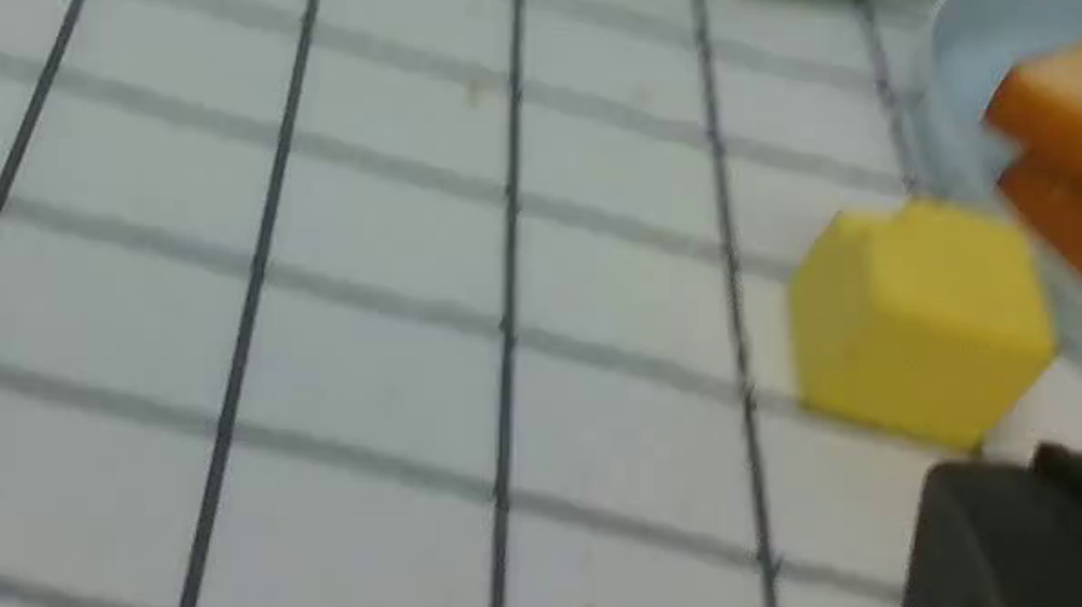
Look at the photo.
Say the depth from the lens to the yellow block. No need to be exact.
about 30 cm
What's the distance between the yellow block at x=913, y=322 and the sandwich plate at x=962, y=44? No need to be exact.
about 15 cm
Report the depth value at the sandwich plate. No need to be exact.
about 43 cm
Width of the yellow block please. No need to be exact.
about 5 cm
